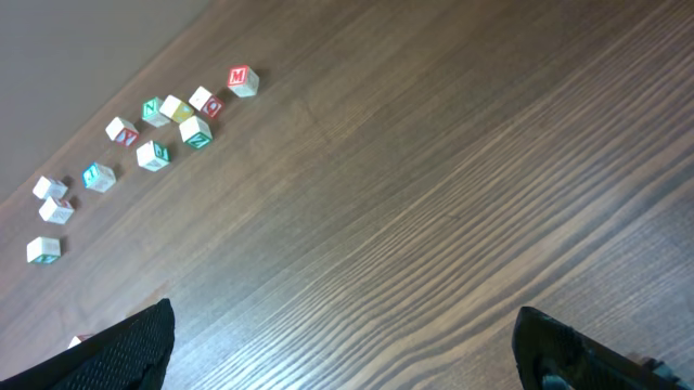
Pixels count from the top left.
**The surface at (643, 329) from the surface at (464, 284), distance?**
146 millimetres

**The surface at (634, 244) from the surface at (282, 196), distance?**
365 millimetres

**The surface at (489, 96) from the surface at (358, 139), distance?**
157 millimetres

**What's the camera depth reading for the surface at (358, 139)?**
432 millimetres

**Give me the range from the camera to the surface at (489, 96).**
394 millimetres

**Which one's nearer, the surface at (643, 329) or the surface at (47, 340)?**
the surface at (643, 329)

